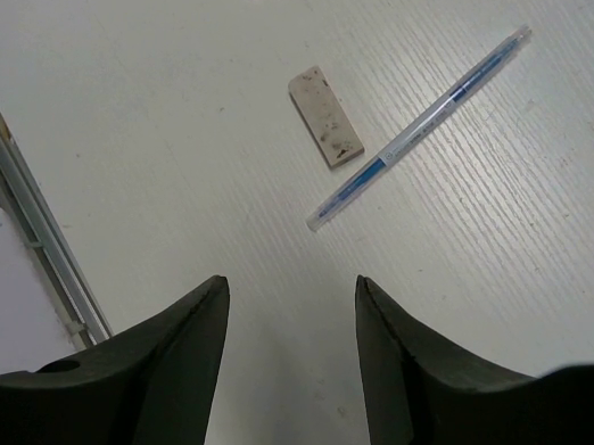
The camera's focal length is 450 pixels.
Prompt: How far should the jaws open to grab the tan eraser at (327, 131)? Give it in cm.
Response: 2.2 cm.

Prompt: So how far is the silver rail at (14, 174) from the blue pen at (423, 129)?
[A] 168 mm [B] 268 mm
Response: B

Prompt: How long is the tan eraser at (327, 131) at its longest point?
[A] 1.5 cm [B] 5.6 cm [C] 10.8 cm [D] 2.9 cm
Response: B

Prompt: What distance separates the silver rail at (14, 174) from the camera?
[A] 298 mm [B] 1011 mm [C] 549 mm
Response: A

